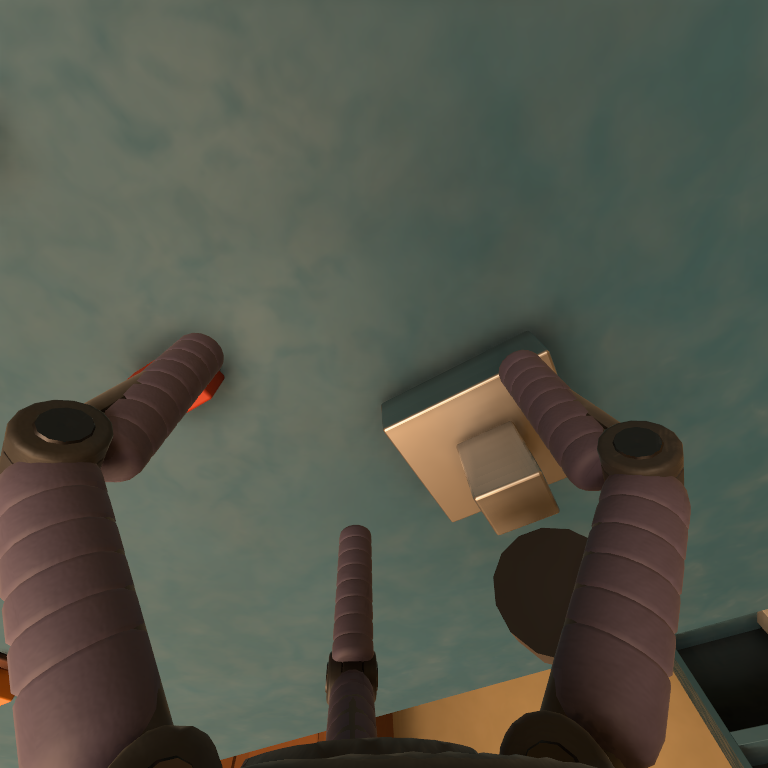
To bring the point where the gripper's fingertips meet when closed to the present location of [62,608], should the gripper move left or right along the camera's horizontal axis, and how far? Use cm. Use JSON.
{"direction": "left", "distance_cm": 3.3}

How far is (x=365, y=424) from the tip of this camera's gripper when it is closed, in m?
0.110

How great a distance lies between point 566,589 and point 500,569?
0.028m

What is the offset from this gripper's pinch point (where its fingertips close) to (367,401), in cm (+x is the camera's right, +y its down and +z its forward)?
(-0.2, -0.5, 10.0)

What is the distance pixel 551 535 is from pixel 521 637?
4.4 cm

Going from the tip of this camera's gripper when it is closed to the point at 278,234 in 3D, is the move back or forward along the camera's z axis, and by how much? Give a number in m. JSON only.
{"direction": "forward", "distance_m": 0.045}

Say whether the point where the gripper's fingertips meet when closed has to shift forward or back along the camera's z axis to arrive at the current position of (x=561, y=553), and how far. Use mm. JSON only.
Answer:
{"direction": "forward", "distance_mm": 27}

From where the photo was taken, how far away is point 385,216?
0.172 m

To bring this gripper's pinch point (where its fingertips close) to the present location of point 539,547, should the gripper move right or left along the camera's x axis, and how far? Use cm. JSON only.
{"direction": "right", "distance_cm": 7.9}

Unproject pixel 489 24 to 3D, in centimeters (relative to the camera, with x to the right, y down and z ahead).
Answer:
(4.1, -14.0, 13.8)

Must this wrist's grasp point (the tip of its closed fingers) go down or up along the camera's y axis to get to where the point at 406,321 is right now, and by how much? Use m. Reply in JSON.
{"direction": "up", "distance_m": 0.052}

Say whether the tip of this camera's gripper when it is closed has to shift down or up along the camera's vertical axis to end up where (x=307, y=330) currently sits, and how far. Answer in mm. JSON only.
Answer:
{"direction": "up", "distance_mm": 47}

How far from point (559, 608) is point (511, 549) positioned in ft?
0.100

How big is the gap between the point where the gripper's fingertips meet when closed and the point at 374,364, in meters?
0.090

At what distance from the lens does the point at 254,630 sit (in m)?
0.373

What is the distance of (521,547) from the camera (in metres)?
0.167

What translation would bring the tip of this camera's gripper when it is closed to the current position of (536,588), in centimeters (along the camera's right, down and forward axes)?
(7.3, 7.0, 2.2)

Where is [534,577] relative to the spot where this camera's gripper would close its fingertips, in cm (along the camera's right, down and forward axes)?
(7.3, 6.7, 2.6)

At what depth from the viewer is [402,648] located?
41.1 centimetres

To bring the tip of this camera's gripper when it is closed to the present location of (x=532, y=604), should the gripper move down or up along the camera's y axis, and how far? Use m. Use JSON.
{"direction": "down", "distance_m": 0.075}
